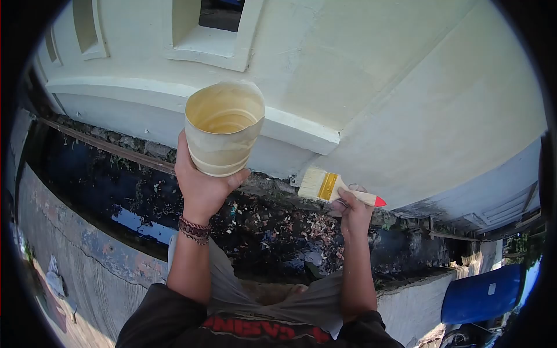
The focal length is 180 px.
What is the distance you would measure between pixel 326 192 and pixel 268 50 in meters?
0.318

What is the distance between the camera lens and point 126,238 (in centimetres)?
52.8

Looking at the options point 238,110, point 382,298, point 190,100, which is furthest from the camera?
point 382,298

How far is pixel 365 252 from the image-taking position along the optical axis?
31.3 centimetres

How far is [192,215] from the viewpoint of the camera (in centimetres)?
22.2

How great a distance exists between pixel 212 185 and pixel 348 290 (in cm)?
34.3

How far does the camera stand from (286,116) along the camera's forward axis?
1.403 feet

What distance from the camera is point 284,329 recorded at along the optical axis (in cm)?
21.5

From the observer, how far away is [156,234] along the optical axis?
77.6cm

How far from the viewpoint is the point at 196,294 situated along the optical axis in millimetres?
226

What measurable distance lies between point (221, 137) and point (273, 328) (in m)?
0.283

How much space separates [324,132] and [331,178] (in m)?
0.140

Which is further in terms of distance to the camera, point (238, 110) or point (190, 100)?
point (238, 110)

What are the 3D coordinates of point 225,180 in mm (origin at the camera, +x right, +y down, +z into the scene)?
(-72, 6, 228)

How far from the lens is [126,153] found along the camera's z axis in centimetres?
52.1

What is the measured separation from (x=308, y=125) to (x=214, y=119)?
10.92 inches

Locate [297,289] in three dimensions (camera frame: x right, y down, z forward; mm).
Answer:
(75, 479, 644)

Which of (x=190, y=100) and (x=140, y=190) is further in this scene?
(x=140, y=190)

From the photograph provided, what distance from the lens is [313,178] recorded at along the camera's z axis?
15.65 inches

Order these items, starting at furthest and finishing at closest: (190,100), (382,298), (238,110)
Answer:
(382,298), (238,110), (190,100)

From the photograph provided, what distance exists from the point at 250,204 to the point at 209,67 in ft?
2.603

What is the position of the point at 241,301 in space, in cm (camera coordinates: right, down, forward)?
(-9.4, 30.1, 34.7)
